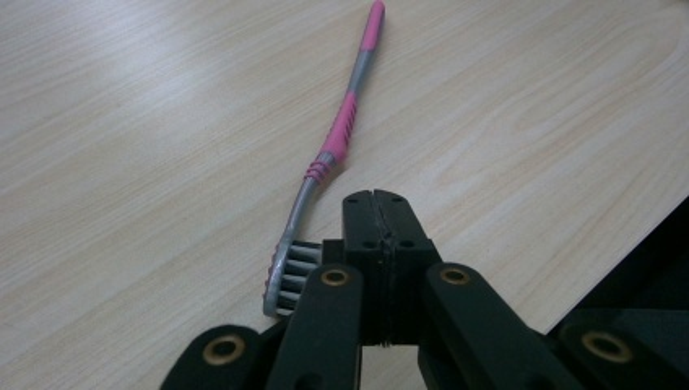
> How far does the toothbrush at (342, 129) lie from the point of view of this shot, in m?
about 0.16 metres
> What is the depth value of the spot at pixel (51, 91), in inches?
about 8 inches
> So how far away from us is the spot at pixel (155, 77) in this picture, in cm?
about 20 centimetres
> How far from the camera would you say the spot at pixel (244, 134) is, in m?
about 0.17 metres
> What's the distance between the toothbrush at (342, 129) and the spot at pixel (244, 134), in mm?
about 50 millimetres
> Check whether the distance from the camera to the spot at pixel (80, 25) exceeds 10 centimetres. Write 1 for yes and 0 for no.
1
